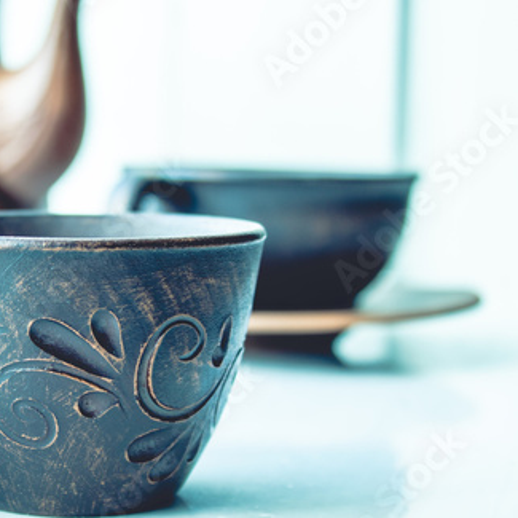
Give an estimate of the overall length of the dark ceramic bowl.
Answer: In the real world, the longest dimension of the dark ceramic bowl is about 3.8 in.
In three-dimensional space, how far apart are the dark ceramic bowl @ x=294, y=222 and the rustic pottery @ x=31, y=349?
Answer: The estimated distance from the rustic pottery @ x=31, y=349 to the dark ceramic bowl @ x=294, y=222 is 7.9 in.
I want to know how far the dark ceramic bowl is from the camera.
Answer: Relative to the camera, the dark ceramic bowl sits at a depth of 20.0 in.
